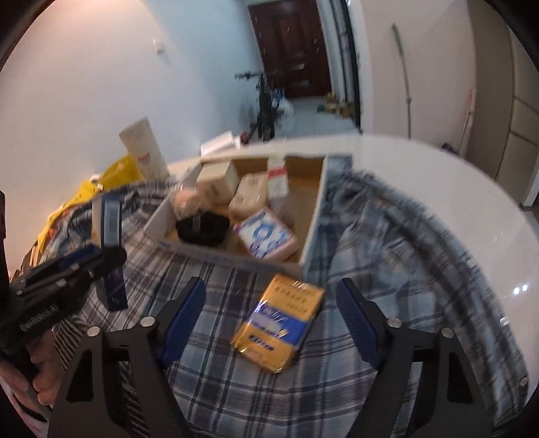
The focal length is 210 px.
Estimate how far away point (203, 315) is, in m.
0.21
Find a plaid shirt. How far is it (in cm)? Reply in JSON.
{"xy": [387, 243], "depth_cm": 20.7}
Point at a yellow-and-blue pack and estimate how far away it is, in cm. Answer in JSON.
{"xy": [280, 323], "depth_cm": 16.5}
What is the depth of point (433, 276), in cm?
16.8
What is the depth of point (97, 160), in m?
0.61
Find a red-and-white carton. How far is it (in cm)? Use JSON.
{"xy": [278, 179], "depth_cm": 25.2}
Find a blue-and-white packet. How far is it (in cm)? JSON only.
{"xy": [266, 234], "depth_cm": 23.9}
